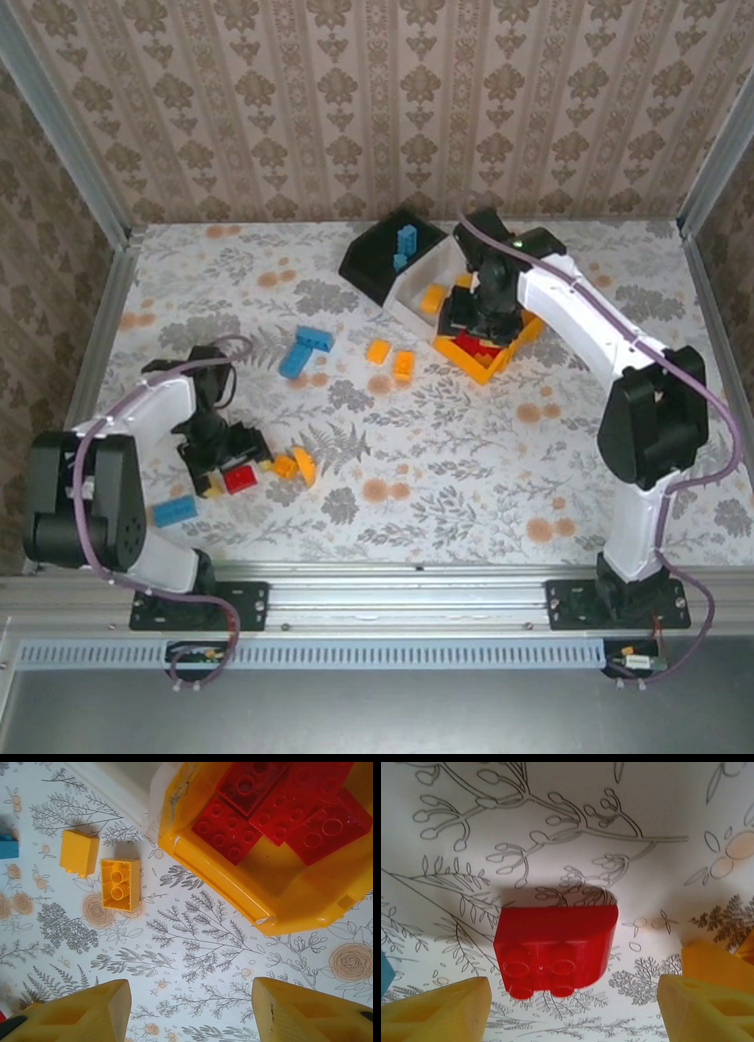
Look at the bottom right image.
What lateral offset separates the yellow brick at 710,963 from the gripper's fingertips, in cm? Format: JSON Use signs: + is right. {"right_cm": 6.0}
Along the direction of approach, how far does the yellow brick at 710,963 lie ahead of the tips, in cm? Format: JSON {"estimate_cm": 0.8}
